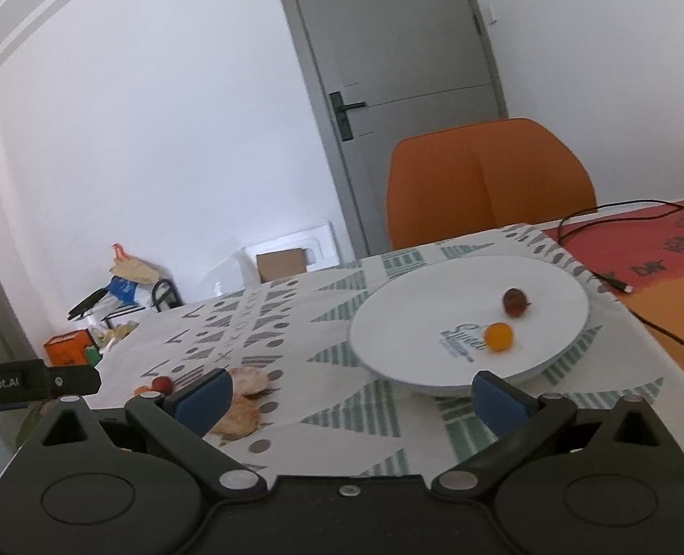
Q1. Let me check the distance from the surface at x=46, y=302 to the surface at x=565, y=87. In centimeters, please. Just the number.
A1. 315.9

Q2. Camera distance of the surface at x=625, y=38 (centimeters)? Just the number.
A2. 57.8

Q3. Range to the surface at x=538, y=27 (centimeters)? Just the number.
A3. 96.3

